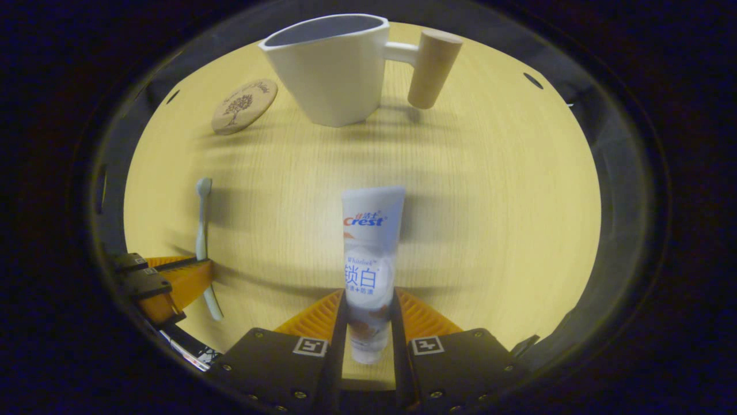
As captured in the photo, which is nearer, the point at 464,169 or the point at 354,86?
the point at 354,86

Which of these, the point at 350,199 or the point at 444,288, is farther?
the point at 444,288

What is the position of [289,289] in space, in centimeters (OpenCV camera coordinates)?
(-7.0, 7.6, 13.8)

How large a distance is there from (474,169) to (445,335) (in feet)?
0.482

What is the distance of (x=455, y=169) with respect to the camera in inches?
5.62

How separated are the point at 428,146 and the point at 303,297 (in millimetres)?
183

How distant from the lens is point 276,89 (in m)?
0.138

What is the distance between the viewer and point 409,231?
0.141 m

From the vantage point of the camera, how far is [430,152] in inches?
5.62

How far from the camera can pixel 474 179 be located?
14.3 cm

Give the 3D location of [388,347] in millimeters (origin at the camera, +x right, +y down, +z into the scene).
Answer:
(18, 149, 135)

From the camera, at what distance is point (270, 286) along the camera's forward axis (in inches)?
5.42

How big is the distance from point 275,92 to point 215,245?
19.1 centimetres

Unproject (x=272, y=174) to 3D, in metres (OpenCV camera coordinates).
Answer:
(-0.083, -0.037, 0.140)

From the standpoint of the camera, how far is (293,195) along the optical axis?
0.459 feet

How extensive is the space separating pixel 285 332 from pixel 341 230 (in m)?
0.093

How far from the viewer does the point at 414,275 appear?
14.0cm

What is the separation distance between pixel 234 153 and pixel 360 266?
0.554 ft

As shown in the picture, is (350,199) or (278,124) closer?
(350,199)

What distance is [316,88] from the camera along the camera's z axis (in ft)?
0.281

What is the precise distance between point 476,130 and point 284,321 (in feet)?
0.934
